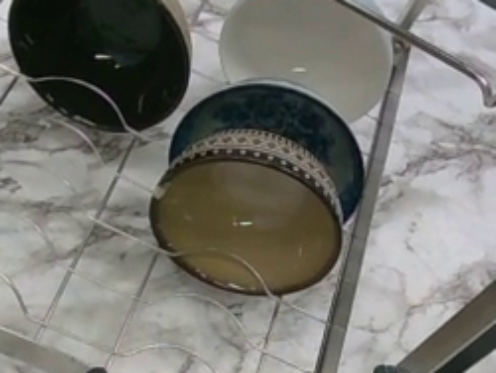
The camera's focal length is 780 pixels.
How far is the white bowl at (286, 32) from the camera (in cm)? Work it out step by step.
True size ~ 11.5 cm
Edge pixels: (226, 16), (390, 72)
Apparent size = sqrt((390 - 226)**2 + (72 - 16)**2) = 173 px
Depth = focal length * true size / apparent size = 780 * 11.5 / 173 = 51.8 cm
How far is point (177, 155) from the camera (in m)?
0.466
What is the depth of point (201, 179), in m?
0.451
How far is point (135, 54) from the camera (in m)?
0.490
